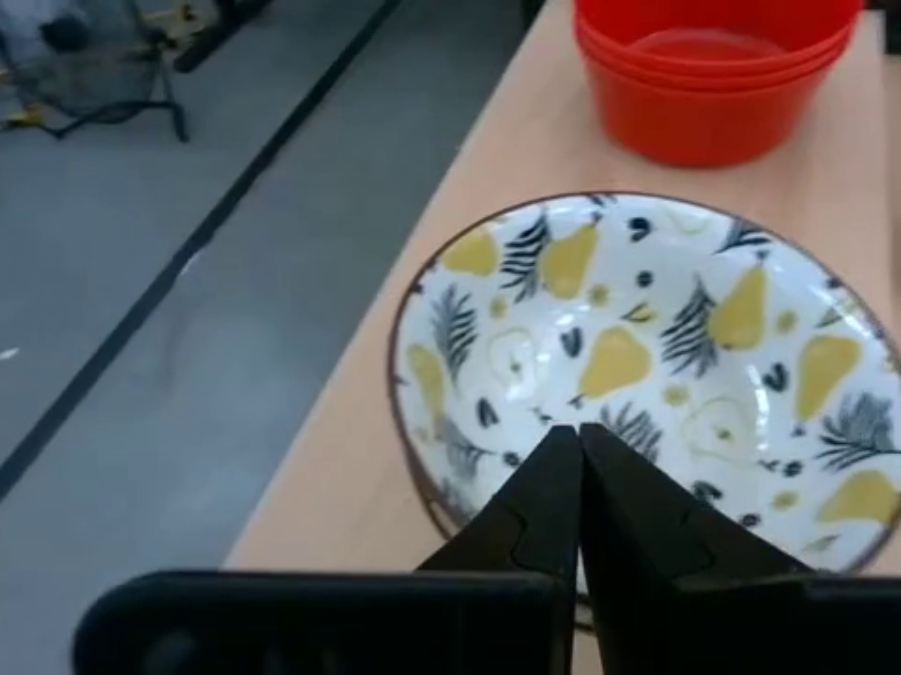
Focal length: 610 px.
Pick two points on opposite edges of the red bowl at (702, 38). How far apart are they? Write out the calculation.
Actual size ≈ 10.1 cm
Edge pixels: (592, 38), (845, 38)
Size in pixels = 845 − 592 = 253 px
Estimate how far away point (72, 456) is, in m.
1.429
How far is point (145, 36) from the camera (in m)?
2.054
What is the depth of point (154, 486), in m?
1.368
